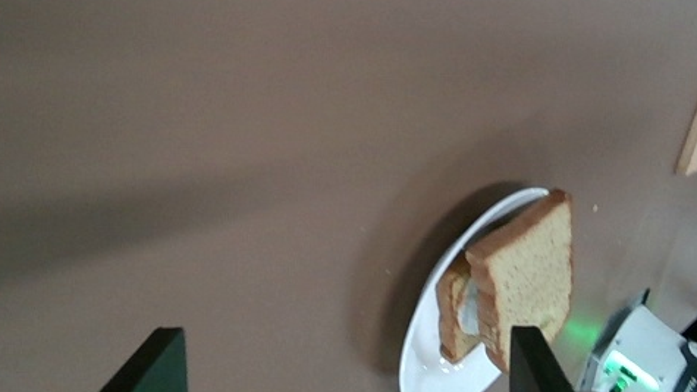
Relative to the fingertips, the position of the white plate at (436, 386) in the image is lower.
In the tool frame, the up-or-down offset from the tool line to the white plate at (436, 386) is 20.0 centimetres down.
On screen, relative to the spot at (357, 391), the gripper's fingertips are higher.
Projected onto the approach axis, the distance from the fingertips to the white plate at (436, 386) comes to 32.4 centimetres.
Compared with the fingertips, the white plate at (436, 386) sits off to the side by 5.6 centimetres to the right.
